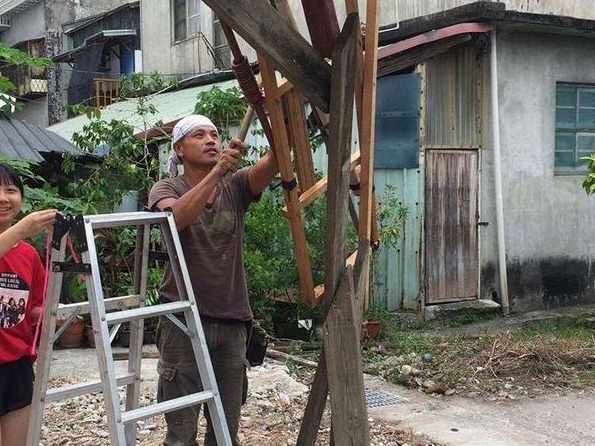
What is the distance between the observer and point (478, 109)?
33.2ft

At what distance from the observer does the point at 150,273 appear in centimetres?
841

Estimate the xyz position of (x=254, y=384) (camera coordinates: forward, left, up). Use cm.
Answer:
(677, 36, -135)

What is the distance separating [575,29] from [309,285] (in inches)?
308

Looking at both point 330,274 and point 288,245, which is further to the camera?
point 288,245

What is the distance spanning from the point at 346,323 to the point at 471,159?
22.9 feet

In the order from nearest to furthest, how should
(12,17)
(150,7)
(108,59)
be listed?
(150,7), (108,59), (12,17)

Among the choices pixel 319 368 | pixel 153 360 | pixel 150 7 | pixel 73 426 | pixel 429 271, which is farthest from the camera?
pixel 150 7

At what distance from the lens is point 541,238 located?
10575 mm

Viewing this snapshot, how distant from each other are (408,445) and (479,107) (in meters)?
5.79

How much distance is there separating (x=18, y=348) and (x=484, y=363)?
5.13m

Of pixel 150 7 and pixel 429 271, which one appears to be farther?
pixel 150 7

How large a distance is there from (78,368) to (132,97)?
6176 mm

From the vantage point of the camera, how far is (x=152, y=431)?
18.2 ft

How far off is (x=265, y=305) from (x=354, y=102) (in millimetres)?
5456

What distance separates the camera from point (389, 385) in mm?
7119

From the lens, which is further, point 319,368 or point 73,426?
point 73,426

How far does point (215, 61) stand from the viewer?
14437 mm

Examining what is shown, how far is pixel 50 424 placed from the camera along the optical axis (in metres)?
5.80

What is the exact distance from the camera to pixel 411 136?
984 cm

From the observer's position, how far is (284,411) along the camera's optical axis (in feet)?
20.0

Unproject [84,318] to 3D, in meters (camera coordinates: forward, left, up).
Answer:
(9.10, 2.40, -1.08)

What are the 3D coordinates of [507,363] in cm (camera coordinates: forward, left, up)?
(726, -188, -126)
